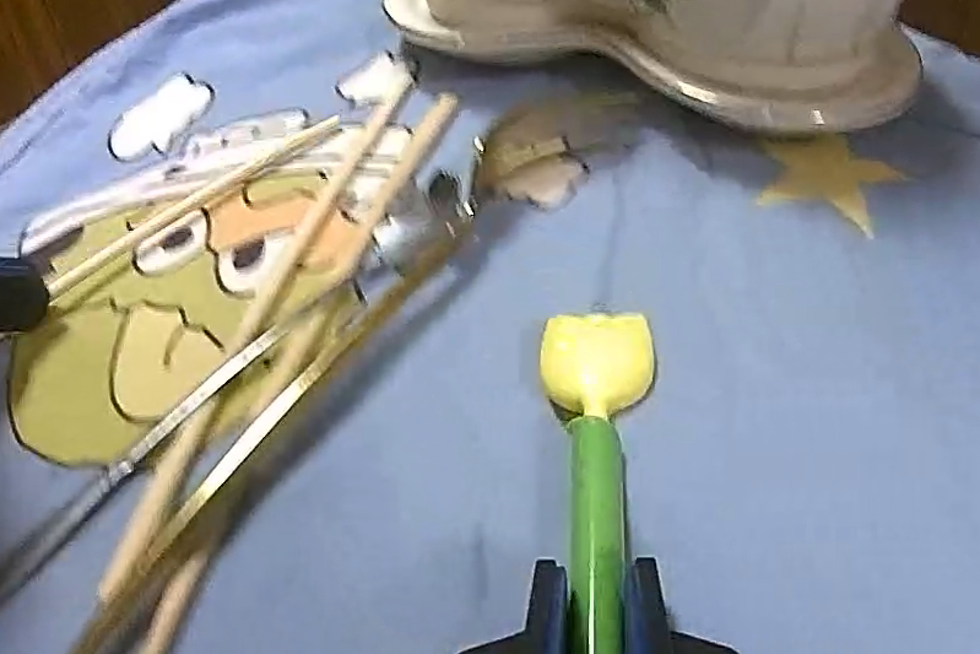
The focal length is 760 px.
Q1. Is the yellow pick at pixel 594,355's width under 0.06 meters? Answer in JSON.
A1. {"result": true}

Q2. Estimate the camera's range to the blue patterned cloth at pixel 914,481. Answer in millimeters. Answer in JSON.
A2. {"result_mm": 148}

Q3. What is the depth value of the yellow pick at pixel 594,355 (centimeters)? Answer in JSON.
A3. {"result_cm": 16.0}

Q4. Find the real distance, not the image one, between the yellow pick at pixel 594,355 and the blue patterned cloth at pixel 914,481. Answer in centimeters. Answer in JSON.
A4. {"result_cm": 7.3}

